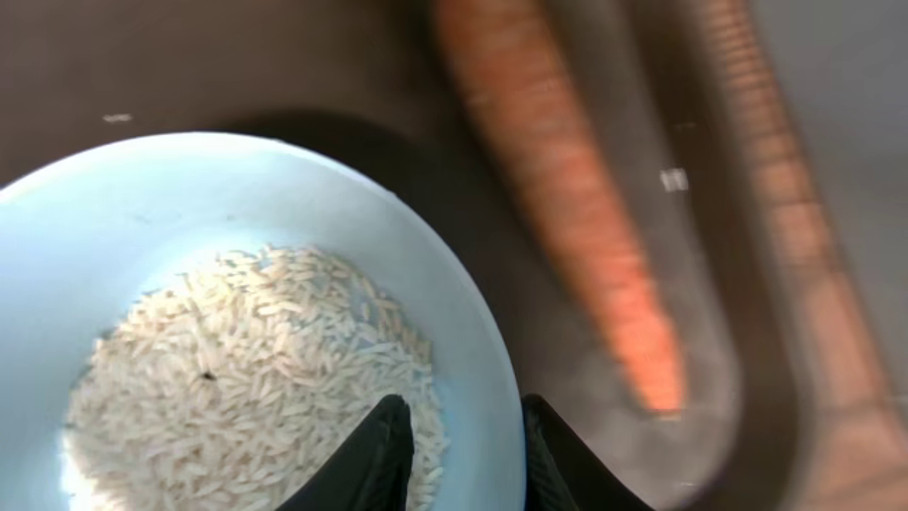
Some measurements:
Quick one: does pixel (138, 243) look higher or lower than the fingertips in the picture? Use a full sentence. Pixel (138, 243) is higher in the picture.
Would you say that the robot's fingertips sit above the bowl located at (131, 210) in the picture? No.
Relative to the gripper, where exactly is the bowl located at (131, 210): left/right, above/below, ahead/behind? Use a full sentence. The TCP reaches the bowl after a tool-frame translation of 0.06 metres left, 0.04 metres up and 0.02 metres forward.
